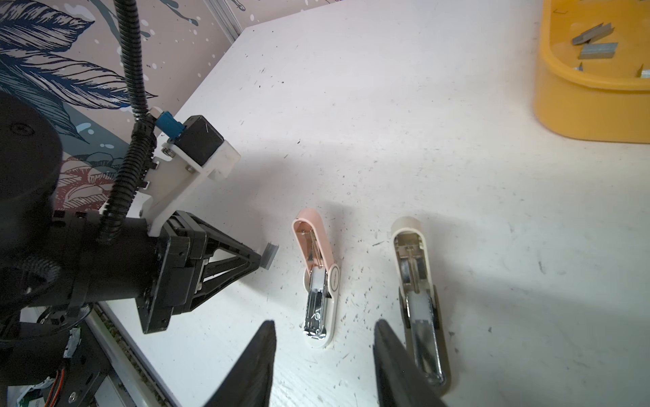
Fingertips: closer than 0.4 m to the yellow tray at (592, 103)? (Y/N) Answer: Y
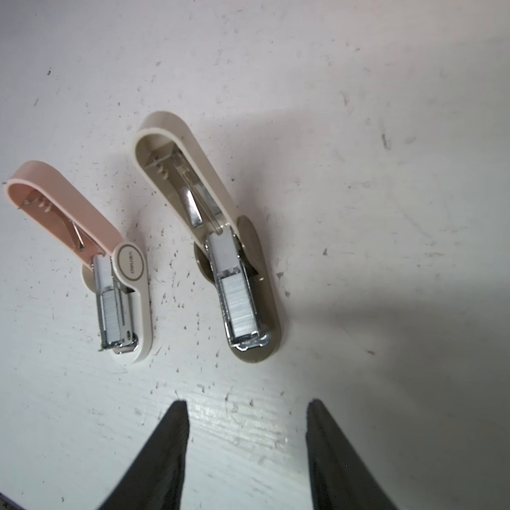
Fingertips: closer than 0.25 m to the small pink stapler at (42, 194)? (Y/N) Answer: Y
